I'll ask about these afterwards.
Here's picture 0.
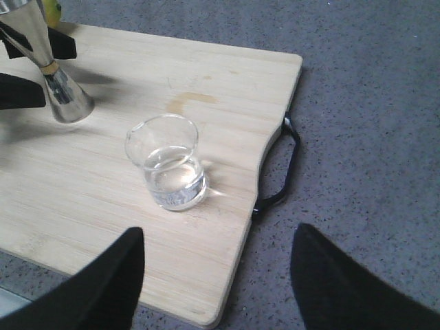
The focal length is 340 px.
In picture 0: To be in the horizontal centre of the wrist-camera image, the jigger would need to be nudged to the right.
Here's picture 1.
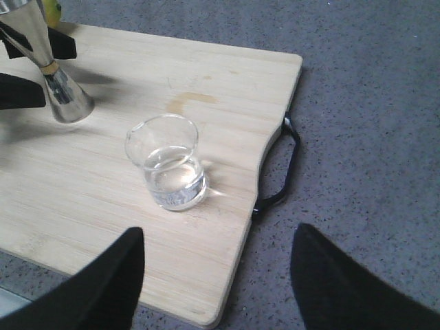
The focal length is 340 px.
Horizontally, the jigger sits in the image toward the left.
